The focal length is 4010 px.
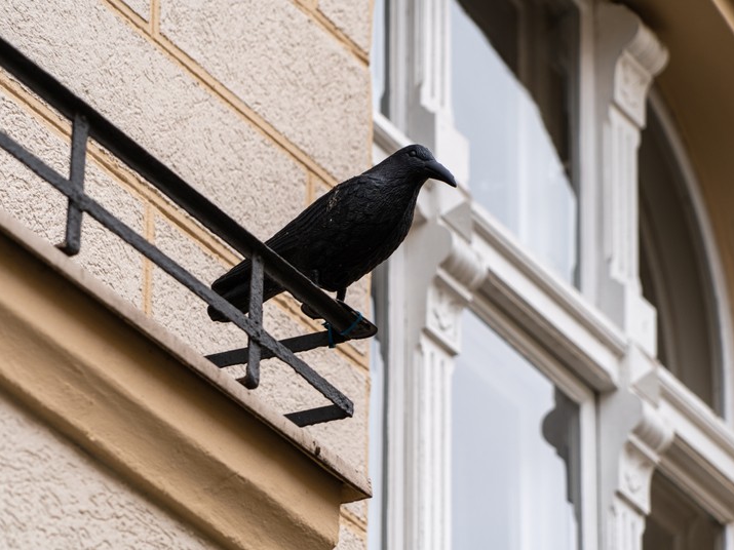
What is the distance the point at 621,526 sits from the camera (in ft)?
50.5

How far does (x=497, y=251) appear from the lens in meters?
15.0

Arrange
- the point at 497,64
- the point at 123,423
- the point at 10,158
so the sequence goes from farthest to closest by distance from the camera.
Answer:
1. the point at 497,64
2. the point at 10,158
3. the point at 123,423

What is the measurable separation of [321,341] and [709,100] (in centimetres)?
899

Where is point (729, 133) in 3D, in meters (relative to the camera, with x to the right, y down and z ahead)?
(1.64, -0.64, 18.15)

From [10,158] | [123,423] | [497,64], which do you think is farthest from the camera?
[497,64]

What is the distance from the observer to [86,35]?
1031 centimetres

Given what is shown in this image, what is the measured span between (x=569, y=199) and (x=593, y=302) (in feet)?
1.93

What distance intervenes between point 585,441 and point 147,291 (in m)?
5.84

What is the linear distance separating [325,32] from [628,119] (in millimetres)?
5172

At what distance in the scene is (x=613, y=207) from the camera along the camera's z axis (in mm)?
16619

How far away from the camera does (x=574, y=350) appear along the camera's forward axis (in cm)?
1560

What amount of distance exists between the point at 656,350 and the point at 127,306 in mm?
9904

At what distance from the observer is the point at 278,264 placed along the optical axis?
29.0ft

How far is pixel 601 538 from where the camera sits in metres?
15.3

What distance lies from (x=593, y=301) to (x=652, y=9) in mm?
1539

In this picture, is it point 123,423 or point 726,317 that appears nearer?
point 123,423

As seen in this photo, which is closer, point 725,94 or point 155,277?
point 155,277

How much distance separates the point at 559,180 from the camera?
1677 centimetres

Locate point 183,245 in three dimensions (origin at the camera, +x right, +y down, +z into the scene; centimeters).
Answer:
(-48, -8, 1051)

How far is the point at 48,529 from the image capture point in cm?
769

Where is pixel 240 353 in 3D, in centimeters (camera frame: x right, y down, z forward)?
(-29, 18, 907)

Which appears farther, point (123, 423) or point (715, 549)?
point (715, 549)
